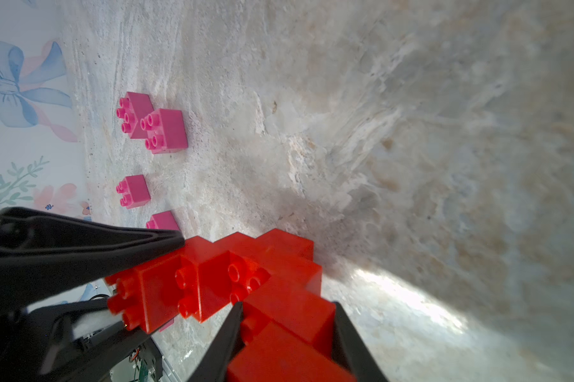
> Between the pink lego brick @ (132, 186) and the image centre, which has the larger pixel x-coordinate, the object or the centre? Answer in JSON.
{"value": "the centre"}
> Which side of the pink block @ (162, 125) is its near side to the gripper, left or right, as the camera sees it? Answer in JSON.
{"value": "right"}
